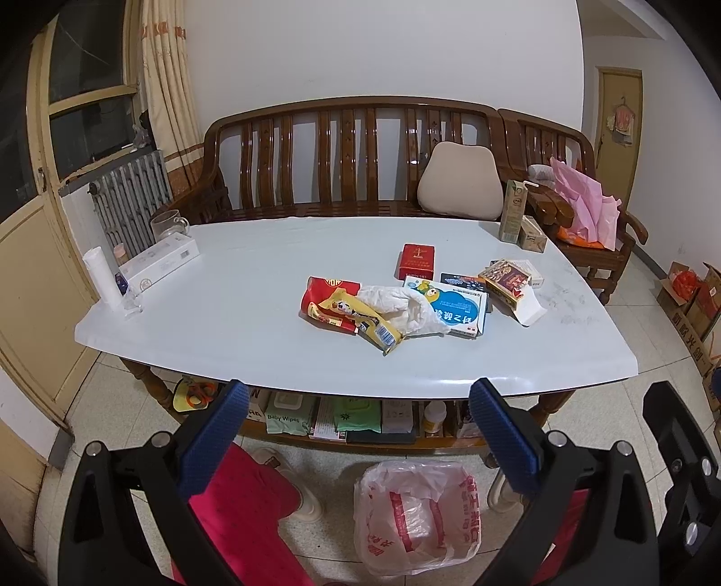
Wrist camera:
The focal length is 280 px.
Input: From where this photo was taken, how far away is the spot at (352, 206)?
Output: around 1.362 m
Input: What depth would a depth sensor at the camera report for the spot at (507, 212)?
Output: around 0.498 m
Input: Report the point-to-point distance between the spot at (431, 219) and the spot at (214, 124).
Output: around 1.453 m
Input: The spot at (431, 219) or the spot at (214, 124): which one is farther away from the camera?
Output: the spot at (214, 124)
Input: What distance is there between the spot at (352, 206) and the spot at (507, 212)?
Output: around 0.979 m
